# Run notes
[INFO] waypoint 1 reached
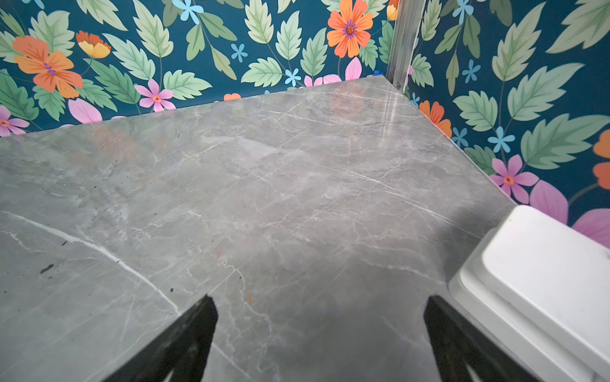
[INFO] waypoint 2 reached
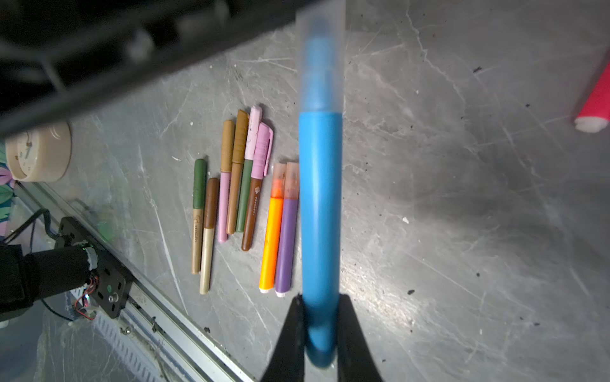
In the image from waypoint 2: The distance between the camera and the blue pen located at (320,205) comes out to 3 inches.
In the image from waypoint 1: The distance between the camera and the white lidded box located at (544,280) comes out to 5 inches.
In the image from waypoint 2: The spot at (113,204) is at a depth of 14 inches.
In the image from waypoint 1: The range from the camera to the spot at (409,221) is 8 inches.
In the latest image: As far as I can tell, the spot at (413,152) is 8 inches from the camera.
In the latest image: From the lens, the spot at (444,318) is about 7 inches away.
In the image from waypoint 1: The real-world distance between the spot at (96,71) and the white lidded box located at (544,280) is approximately 23 inches.
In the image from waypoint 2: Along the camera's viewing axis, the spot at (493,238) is 7 inches out.
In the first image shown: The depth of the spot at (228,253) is 8 inches.
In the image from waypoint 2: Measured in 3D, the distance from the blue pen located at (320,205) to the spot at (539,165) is 8 inches.
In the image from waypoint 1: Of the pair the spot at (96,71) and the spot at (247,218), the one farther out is the spot at (96,71).
